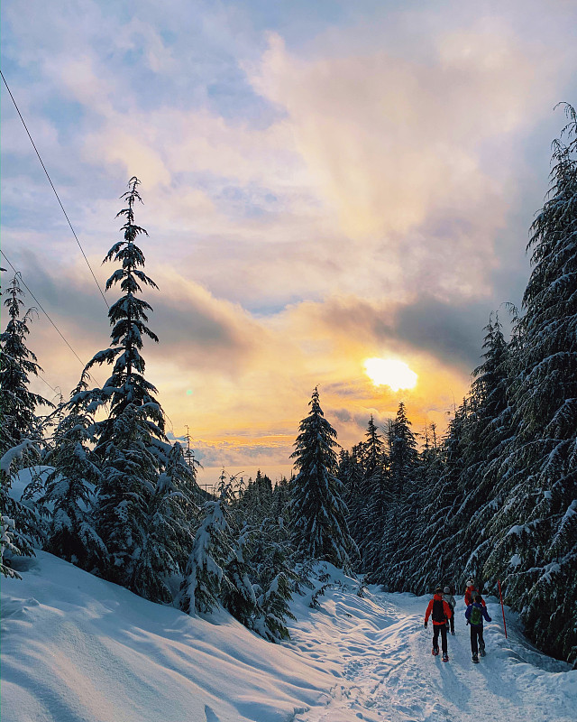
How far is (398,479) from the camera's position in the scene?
43.7 metres

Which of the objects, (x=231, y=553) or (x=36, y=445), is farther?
(x=231, y=553)

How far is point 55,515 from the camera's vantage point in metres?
8.82

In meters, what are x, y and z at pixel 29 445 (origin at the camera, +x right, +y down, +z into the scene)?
(-4.59, 1.49, 7.50)

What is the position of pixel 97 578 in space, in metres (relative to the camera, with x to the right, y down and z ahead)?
(-3.81, 4.33, 8.47)

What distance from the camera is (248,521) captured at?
14.6 metres

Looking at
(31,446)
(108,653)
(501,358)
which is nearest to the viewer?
(108,653)

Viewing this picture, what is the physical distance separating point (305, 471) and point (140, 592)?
17.4 metres

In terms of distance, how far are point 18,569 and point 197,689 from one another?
381 cm

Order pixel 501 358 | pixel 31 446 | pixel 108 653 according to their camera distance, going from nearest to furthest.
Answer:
pixel 108 653 → pixel 31 446 → pixel 501 358

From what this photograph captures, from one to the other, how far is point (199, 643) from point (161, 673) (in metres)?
2.12

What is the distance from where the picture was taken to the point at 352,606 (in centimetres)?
1969

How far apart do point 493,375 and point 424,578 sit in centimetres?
1348

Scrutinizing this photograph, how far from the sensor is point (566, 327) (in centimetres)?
1144

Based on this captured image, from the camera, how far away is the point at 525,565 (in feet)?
37.2

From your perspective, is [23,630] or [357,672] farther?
[357,672]

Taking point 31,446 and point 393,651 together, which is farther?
point 393,651

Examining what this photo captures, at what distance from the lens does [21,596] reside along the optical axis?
6340mm

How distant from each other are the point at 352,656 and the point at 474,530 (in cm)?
1125

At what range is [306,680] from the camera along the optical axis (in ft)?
28.1

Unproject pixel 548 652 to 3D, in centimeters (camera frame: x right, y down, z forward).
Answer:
(718, 802, 1170)

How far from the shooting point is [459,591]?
68.3ft

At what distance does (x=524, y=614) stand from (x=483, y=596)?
790 cm
